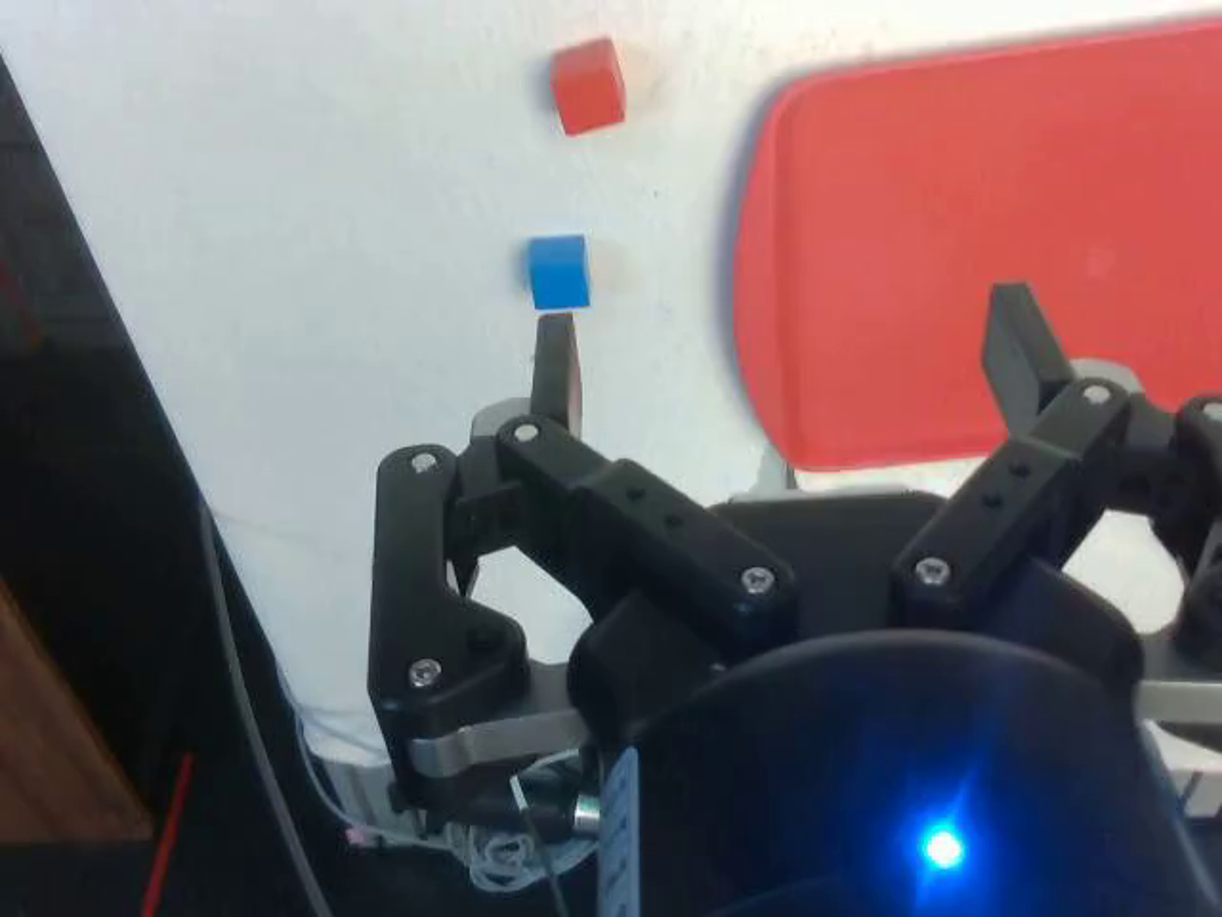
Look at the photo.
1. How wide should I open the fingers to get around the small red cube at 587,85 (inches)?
1.3 in
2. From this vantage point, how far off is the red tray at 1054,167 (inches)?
23.1 in
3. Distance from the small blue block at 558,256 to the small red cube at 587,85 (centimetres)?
9.8 cm
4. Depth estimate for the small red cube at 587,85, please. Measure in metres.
0.528 m
